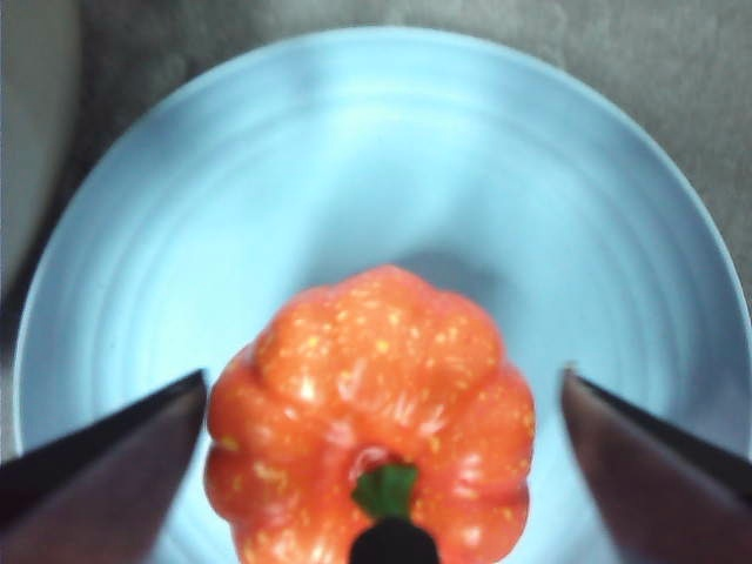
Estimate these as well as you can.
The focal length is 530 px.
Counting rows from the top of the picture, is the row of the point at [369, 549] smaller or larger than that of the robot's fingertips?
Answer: larger
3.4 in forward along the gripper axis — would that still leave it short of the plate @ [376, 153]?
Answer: no
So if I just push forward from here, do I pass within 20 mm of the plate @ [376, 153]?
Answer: no
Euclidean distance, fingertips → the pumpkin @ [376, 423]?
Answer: approx. 22 mm
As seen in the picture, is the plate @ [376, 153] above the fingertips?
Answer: yes
